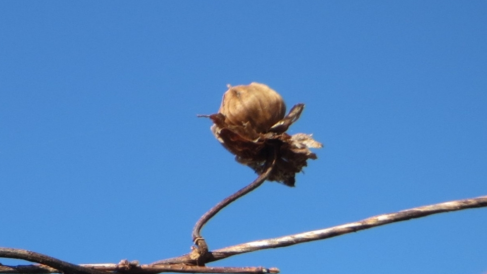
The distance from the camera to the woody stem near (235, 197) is 7.3 inches.
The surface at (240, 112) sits 8.2 inches from the camera.
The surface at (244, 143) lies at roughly 8.1 inches from the camera.
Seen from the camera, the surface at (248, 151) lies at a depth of 8.1 inches.
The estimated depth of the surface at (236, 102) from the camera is 8.2 inches.
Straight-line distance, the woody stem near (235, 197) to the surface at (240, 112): 1.1 inches.
